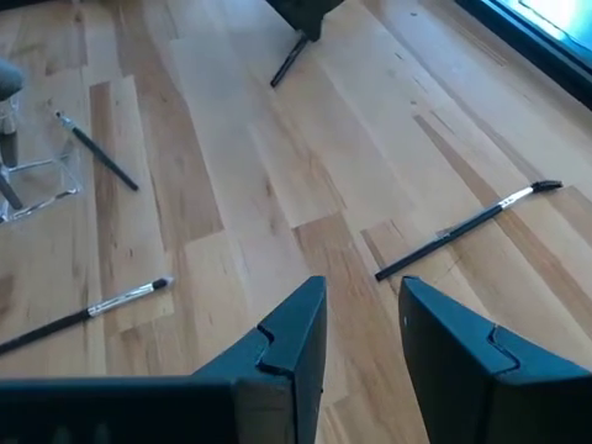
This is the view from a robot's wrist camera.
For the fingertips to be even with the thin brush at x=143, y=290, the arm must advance 132 millimeters.
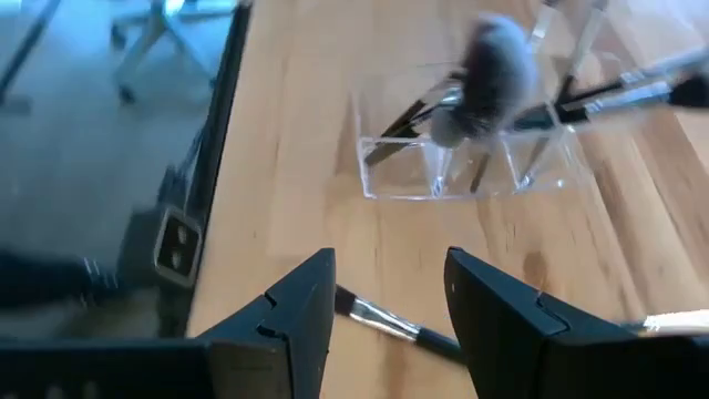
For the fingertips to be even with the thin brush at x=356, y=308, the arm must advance 109 millimeters.
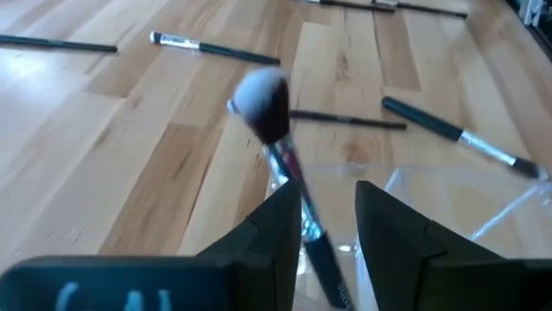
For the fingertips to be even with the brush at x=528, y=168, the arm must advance 135 millimeters.
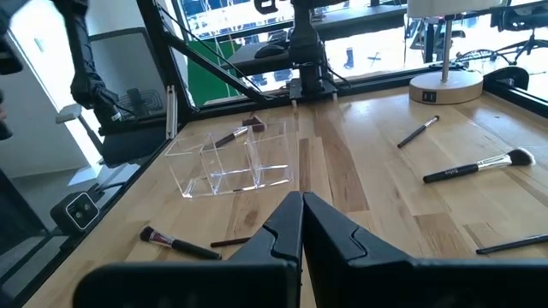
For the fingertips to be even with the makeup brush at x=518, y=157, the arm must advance 243 millimeters.
